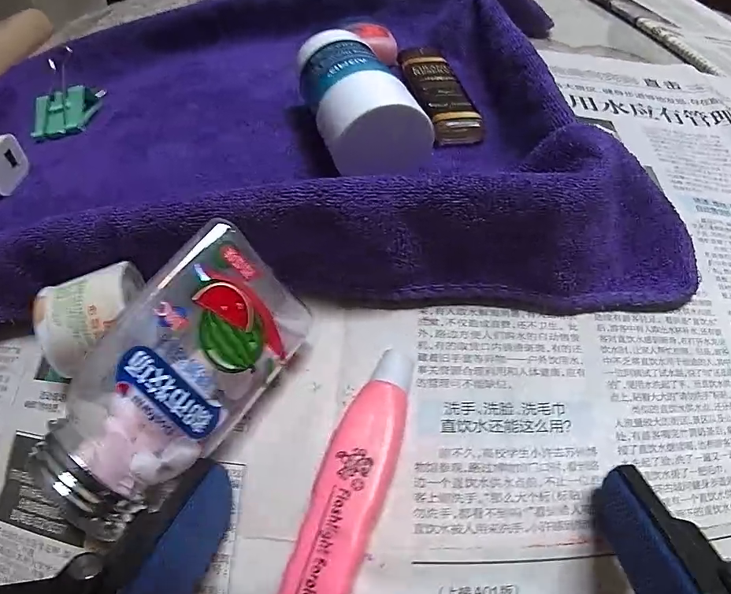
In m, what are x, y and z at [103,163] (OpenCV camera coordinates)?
(-0.124, -0.064, 0.200)

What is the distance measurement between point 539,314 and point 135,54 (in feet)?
0.937

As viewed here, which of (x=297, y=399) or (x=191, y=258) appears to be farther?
(x=297, y=399)

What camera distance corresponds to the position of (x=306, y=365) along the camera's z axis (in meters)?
0.133

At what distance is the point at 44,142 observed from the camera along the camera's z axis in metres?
0.226

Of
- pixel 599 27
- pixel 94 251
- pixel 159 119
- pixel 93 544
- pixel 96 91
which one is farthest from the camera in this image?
pixel 599 27

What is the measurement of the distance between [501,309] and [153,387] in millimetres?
97

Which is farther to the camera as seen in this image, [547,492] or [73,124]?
[73,124]

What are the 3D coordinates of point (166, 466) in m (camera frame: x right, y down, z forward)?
(-0.046, 0.038, 0.100)

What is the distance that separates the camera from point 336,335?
13.8cm

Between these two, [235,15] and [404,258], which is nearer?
[404,258]

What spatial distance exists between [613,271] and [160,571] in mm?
141

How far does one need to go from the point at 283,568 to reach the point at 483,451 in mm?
57

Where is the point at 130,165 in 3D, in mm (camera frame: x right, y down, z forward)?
(-106, -60, 195)

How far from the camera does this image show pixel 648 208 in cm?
13.4

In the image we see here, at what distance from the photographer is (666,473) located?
10.4cm

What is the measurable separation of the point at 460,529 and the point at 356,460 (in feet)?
0.099

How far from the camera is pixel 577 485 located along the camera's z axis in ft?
0.348

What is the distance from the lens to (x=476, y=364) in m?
0.129

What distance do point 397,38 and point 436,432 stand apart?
218 mm

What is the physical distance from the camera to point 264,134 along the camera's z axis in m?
0.197

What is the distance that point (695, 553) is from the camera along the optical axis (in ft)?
0.198

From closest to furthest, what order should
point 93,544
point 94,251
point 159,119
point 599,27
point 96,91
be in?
point 93,544
point 94,251
point 159,119
point 96,91
point 599,27
